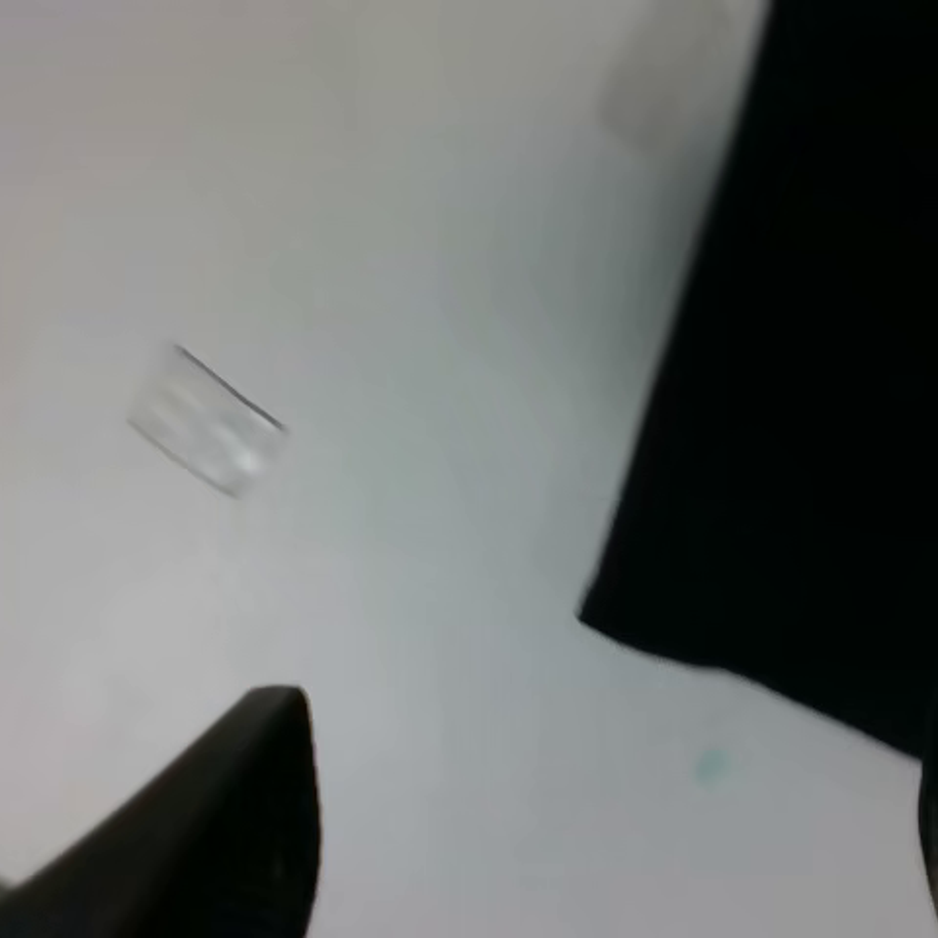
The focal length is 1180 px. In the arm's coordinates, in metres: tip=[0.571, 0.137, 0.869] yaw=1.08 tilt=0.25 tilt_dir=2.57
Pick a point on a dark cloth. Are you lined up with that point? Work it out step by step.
Dark cloth: at (907, 464)
Going straight down, the gripper lands at: (572, 512)
Gap right in the picture: about 0.070 m
Gap up in the picture: about 0.013 m
Picture right, in the arm's axes = (cos(yaw), sin(yaw)) = (cos(1.08), sin(1.08)) = (0.471, 0.882)
Picture up, in the arm's axes = (-sin(yaw), cos(yaw)) = (-0.882, 0.471)
Move = gap right * picture right + gap up * picture up = 0.070 * (0.471, 0.882) + 0.013 * (-0.882, 0.471) = (0.022, 0.068) m
Goal = tip + move = (0.571, 0.137) + (0.022, 0.068) = (0.593, 0.205) m
Distance to move = sqrt(0.022^2 + 0.068^2) = 0.071 m
Lined up (within 0.02 m)? 0.071 >= 0.02, so no
